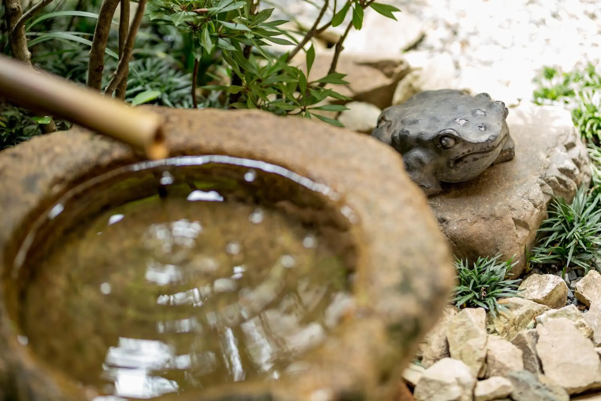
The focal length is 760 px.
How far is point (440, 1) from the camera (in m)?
1.504
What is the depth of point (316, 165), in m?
0.744
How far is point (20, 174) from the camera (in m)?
0.731
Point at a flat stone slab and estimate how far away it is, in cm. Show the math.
Location: (515, 187)
Opposite edges: (455, 254), (572, 123)
Size in pixels = sqrt((572 - 455)^2 + (254 - 123)^2) = 176 px
True size: about 23.5 cm
Depth = focal length * true size / size in pixels = 760 * 23.5 / 176 = 101.5 cm
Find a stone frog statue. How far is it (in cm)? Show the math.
Location: (447, 136)
Opposite edges: (371, 135), (511, 137)
Size in pixels = sqrt((511 - 371)^2 + (137 - 135)^2) = 140 px
True size: about 18.1 cm
Depth = focal length * true size / size in pixels = 760 * 18.1 / 140 = 98.3 cm
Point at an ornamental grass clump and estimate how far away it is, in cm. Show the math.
Location: (484, 284)
Opposite edges: (455, 288), (518, 280)
Size in pixels = sqrt((518 - 455)^2 + (288 - 280)^2) = 64 px
True size: about 8.2 cm
Depth = focal length * true size / size in pixels = 760 * 8.2 / 64 = 97.4 cm
